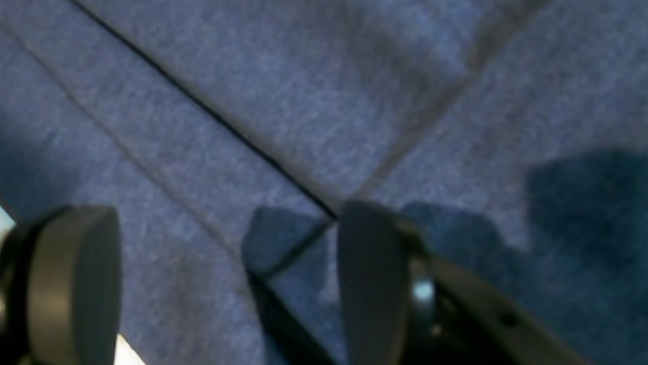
From this vantage point, how far off is pixel (310, 331)?
Answer:
It's about 18.0 cm away.
How far away from the viewer does pixel (481, 17) sit?
Answer:
Approximately 19.6 cm.
Calculate the distance from pixel (211, 242) to pixel (526, 106).
Answer:
Best guess: 10.9 cm.
In the actual world, pixel (310, 331) is how far from pixel (481, 17)?
Answer:
Around 11.5 cm, point to point.
